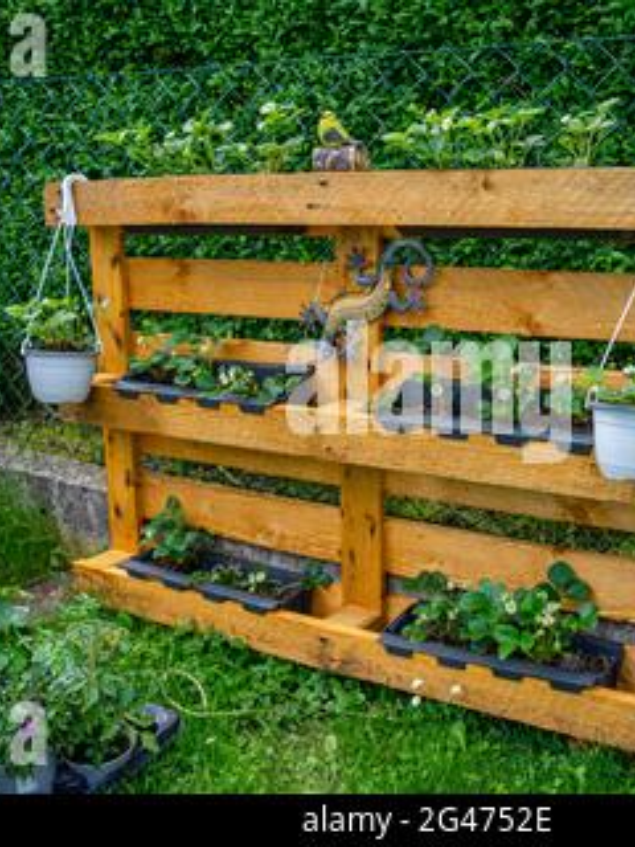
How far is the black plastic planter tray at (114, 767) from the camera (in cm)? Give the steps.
Edges: (56, 792), (179, 712)
Physical size: about 31.6 cm
Apparent size = sqrt((179 - 56)^2 + (792 - 712)^2) = 147 px
Focal length: about 940 px
Depth = focal length * physical size / apparent size = 940 * 31.6 / 147 = 202.1 cm
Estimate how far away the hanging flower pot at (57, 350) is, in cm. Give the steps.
Edges: (51, 296), (51, 406)
Physical size: about 31.2 cm
Apparent size = 406 - 296 = 110 px
Depth = focal length * physical size / apparent size = 940 * 31.2 / 110 = 266.6 cm
